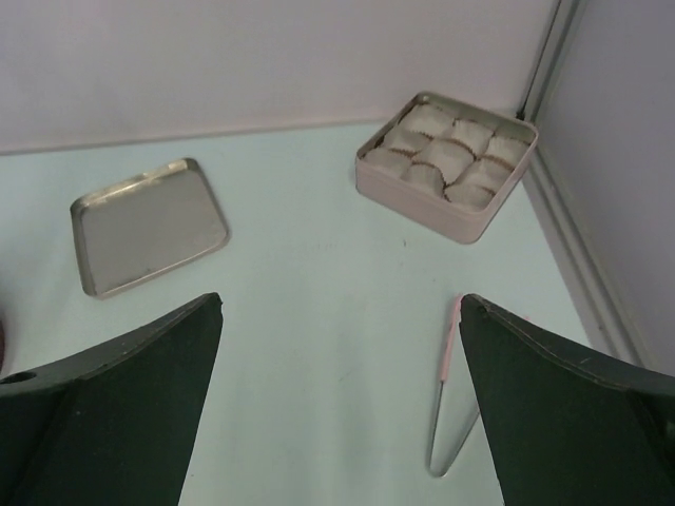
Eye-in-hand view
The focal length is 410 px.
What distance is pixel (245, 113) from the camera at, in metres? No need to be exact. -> I'd estimate 0.65 metres.
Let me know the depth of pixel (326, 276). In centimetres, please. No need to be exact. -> Roughly 49 centimetres from the viewpoint.
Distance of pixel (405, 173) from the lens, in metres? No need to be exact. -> About 0.53 metres from the camera.
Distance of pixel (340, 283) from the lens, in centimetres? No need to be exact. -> Maybe 48 centimetres.
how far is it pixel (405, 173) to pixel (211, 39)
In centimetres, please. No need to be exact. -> I get 32 centimetres.
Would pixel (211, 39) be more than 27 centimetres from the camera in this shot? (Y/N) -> Y
